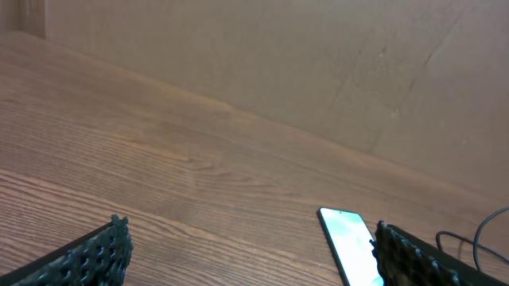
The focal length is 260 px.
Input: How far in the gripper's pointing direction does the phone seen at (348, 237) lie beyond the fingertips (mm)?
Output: Approximately 190 mm.
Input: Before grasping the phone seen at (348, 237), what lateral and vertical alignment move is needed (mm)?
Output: Right 129 mm, then down 199 mm.
